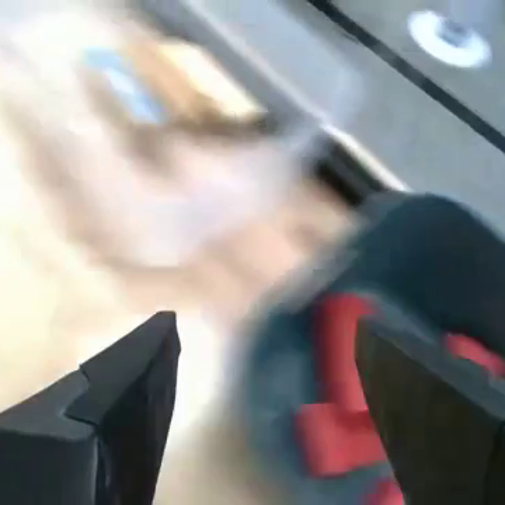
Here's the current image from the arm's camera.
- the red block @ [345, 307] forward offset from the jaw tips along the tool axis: 0.111 meters
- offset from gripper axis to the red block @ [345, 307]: 0.046 meters to the right; 0.049 meters down
